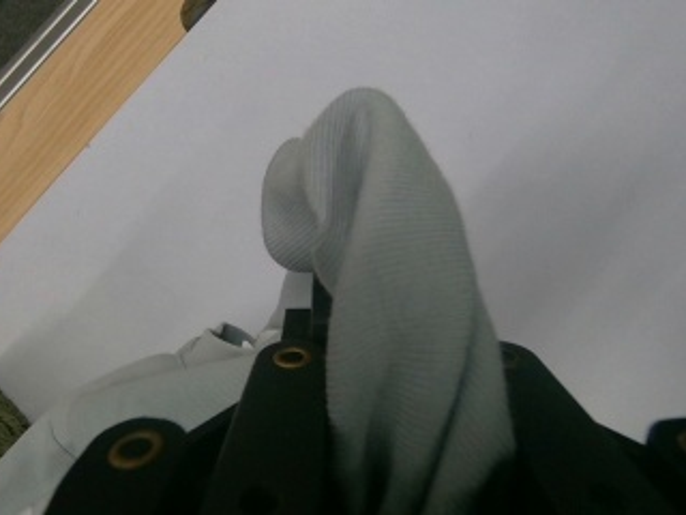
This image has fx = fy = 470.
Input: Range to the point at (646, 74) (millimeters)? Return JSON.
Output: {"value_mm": 324}
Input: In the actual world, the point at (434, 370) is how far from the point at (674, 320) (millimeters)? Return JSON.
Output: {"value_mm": 314}
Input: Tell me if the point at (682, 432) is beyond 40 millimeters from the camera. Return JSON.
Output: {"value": true}
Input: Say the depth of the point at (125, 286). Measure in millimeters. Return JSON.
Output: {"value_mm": 331}
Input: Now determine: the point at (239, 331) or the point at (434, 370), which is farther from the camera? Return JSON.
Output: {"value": "point at (239, 331)"}
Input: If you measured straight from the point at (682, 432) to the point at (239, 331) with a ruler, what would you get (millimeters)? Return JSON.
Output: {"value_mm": 285}
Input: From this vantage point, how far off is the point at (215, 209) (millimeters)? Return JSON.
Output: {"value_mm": 333}
